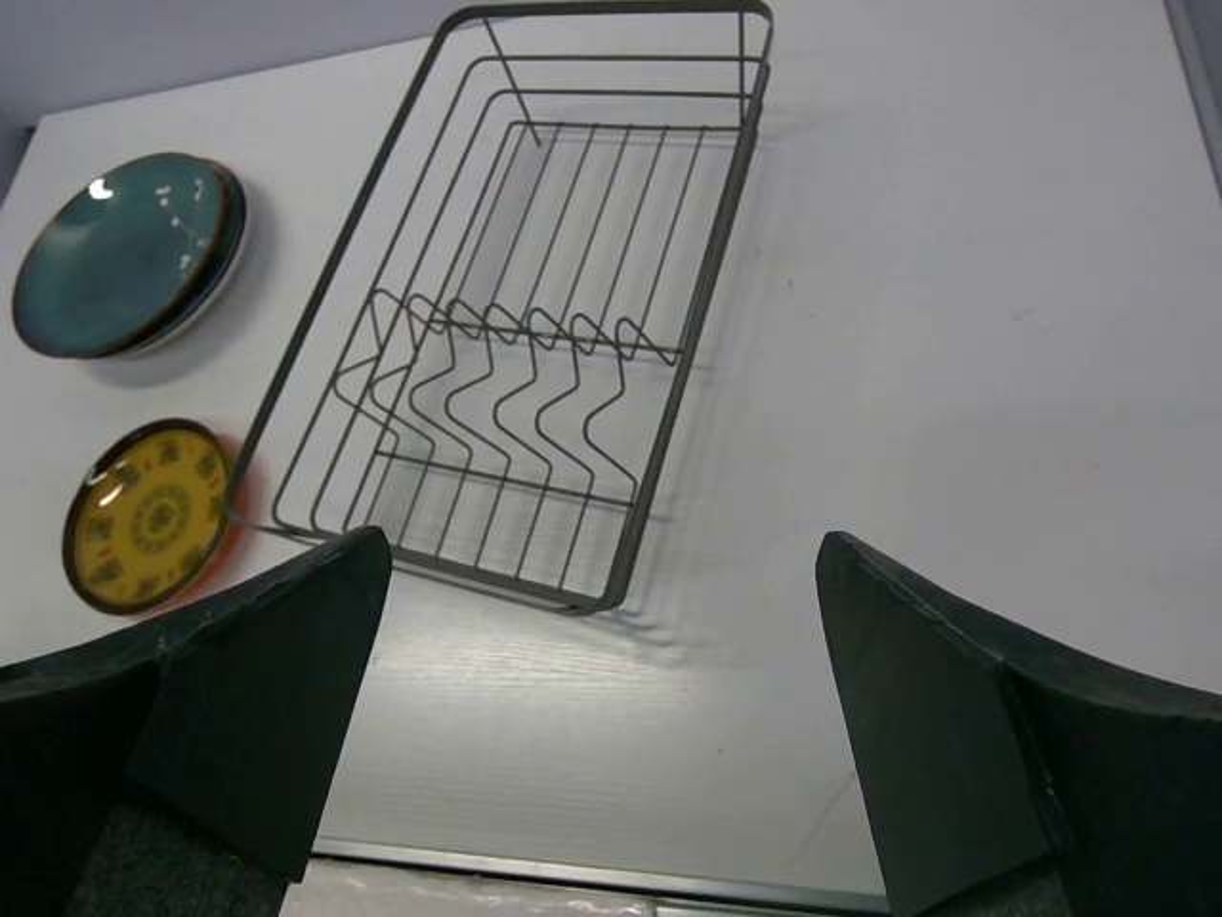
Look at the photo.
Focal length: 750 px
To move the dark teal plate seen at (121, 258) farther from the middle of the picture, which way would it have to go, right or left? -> left
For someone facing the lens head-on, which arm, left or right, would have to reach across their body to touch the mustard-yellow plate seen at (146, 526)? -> left
